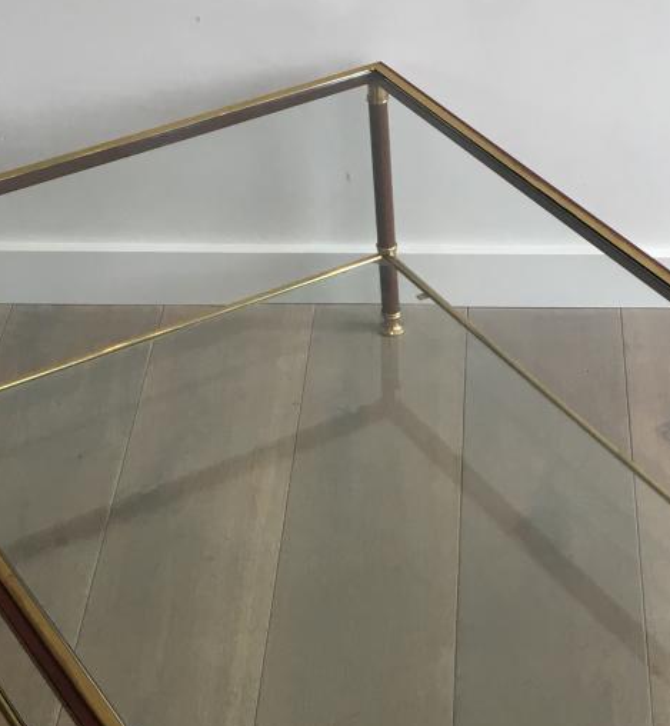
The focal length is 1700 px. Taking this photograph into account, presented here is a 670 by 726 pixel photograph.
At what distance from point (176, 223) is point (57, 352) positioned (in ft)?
1.55

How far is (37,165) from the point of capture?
6.63 ft

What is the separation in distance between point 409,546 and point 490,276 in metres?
0.37

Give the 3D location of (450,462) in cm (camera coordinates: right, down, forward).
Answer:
(12, 10, 169)

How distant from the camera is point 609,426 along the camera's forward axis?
5.63 feet

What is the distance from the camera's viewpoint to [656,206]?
2.35 meters

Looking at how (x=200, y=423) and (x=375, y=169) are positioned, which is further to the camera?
(x=375, y=169)

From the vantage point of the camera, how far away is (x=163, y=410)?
5.83 ft

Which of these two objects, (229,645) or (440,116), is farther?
(440,116)

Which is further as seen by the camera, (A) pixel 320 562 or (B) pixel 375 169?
(B) pixel 375 169

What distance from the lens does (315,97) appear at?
6.88ft

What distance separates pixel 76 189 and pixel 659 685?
38.9 inches

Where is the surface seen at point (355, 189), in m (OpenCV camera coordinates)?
(0.03, -0.21, 2.10)

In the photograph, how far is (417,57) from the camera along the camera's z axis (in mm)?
2258

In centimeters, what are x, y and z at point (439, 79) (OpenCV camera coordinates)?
(14, -37, 227)

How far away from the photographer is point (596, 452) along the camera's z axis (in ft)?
5.63

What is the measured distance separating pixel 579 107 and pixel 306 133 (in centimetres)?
38

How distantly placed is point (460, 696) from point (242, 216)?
3.35 ft

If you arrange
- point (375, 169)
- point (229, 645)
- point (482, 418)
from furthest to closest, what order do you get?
1. point (375, 169)
2. point (482, 418)
3. point (229, 645)

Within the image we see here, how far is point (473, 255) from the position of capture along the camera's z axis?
1824 millimetres

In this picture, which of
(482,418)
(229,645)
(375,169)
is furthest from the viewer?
(375,169)

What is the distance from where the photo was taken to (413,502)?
1.65 meters

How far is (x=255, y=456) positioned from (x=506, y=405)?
0.89 ft
